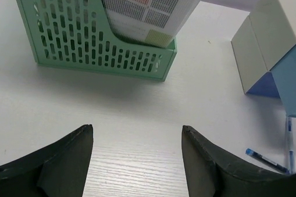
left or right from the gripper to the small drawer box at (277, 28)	right
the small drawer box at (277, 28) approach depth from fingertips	11.8 inches
